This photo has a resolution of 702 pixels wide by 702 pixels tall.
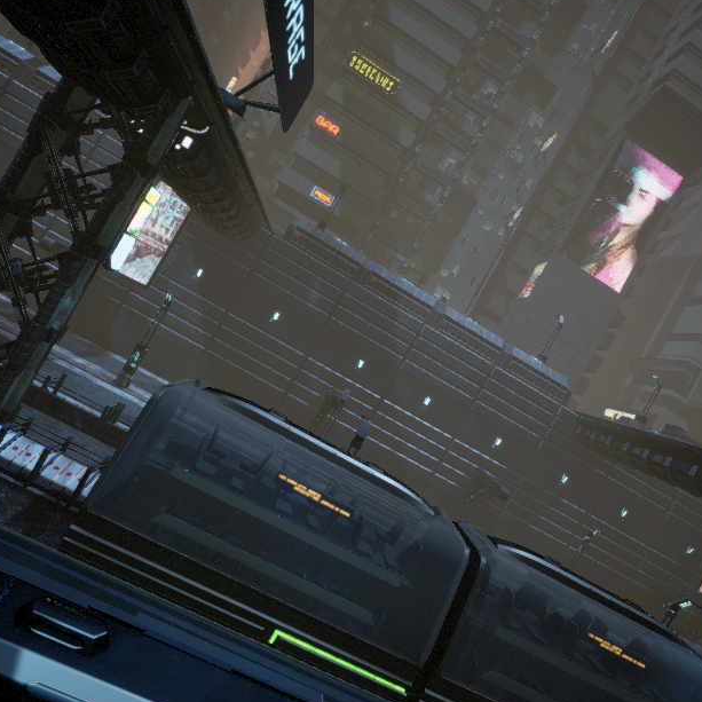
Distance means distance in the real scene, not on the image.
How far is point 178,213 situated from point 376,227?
18.6m

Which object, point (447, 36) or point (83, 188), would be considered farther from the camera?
point (447, 36)

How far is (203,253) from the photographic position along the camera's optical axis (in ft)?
78.6

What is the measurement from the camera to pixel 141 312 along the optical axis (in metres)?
23.8

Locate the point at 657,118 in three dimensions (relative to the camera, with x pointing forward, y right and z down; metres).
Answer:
(37.05, 31.07, -23.57)

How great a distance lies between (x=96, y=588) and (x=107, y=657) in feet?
23.2

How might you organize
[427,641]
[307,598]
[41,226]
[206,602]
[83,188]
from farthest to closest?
[41,226], [83,188], [307,598], [427,641], [206,602]

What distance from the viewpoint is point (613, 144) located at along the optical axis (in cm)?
3824

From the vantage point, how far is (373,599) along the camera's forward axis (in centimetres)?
1064

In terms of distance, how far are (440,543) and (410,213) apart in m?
32.9

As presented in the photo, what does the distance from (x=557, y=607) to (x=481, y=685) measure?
55.3 ft

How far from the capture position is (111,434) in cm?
1381

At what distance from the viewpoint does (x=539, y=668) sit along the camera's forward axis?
444 inches

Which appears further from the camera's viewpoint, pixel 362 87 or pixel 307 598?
pixel 362 87

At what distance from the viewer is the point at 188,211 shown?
23382mm

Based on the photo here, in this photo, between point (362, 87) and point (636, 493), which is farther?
point (362, 87)

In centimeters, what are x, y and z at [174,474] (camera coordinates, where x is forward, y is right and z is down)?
(764, -368, 257)

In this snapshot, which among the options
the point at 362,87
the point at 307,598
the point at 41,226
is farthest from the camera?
the point at 362,87

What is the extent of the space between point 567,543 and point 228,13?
63703 mm

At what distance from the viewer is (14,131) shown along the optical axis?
22538 mm

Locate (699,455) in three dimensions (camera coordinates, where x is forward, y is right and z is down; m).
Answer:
(18.48, 17.55, 5.25)

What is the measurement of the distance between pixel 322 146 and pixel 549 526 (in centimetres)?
3722

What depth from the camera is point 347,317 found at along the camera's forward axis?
25089 mm
